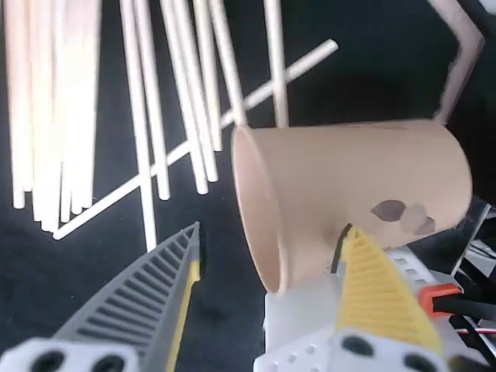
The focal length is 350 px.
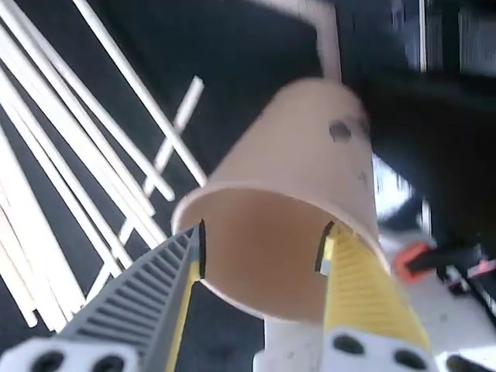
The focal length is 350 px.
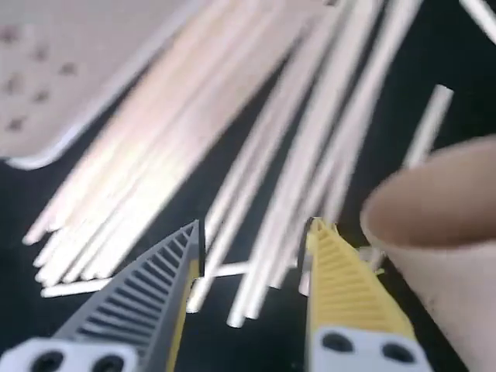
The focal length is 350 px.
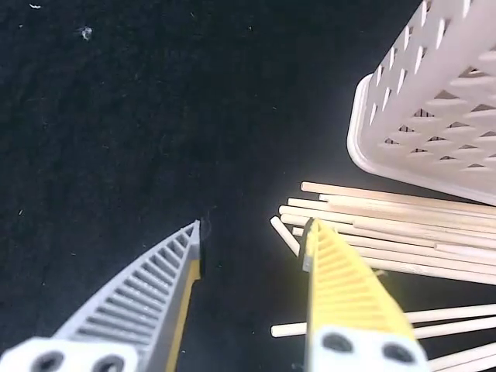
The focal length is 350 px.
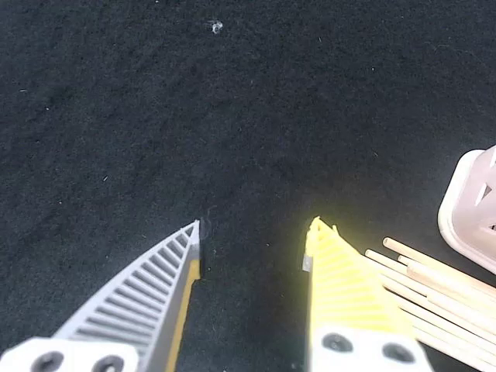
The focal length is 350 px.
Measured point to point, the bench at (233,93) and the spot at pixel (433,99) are 5.4 inches apart.
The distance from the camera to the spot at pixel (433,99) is 9.5 inches.
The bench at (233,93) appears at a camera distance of 8.8 inches.
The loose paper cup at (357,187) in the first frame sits 5.6 inches from the camera.
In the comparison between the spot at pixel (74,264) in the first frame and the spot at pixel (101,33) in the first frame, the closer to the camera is the spot at pixel (101,33) in the first frame.
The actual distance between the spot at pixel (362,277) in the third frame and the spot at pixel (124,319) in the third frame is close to 2.6 inches.
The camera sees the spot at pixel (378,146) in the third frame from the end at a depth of 6.9 inches.
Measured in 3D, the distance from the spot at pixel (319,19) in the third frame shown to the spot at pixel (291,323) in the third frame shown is 6.0 inches.
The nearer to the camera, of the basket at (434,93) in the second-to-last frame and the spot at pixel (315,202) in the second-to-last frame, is the basket at (434,93) in the second-to-last frame.
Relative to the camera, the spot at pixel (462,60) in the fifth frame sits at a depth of 10.0 inches.
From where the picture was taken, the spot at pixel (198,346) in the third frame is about 7.2 inches away.
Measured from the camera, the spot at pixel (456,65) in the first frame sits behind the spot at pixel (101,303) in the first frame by 3.4 inches.
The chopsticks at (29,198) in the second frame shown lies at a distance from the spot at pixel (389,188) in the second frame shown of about 8.5 inches.
